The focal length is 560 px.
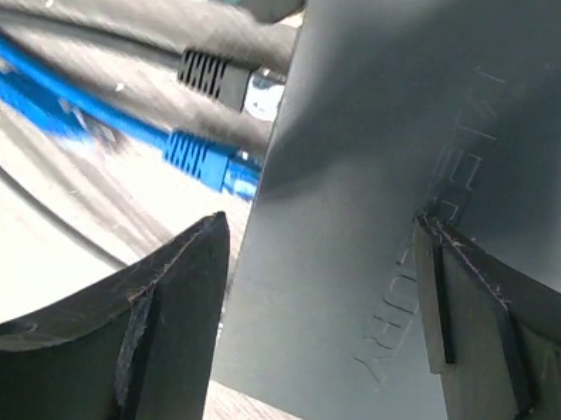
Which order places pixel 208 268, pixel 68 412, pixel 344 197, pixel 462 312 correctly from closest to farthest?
pixel 68 412
pixel 462 312
pixel 208 268
pixel 344 197

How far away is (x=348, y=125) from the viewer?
0.14m

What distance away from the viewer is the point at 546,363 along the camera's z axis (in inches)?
2.50

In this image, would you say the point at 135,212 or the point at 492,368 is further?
the point at 135,212

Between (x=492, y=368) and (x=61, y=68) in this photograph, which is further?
(x=61, y=68)

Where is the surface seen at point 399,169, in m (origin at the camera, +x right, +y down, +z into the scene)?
(0.031, -0.011, 0.143)

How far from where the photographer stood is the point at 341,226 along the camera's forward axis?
0.16 m

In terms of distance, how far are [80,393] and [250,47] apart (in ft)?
0.40

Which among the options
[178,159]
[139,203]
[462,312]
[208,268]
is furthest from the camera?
[139,203]

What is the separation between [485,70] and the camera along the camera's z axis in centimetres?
12.4

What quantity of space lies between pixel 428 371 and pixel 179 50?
0.412 feet

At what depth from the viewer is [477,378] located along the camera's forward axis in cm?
9.4

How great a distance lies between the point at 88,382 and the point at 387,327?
11.1 cm

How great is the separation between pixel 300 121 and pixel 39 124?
0.328 ft

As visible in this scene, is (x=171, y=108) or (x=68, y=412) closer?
(x=68, y=412)

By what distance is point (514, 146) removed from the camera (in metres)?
0.13

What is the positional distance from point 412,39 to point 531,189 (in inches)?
1.89

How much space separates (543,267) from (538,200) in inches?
0.77

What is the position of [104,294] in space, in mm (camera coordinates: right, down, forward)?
(-28, 14, 95)

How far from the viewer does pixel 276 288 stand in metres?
0.17

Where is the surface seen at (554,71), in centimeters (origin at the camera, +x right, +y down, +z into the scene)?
(6.3, -3.1, 11.9)

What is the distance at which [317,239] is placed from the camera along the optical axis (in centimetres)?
16.1

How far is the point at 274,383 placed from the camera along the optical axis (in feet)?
0.63
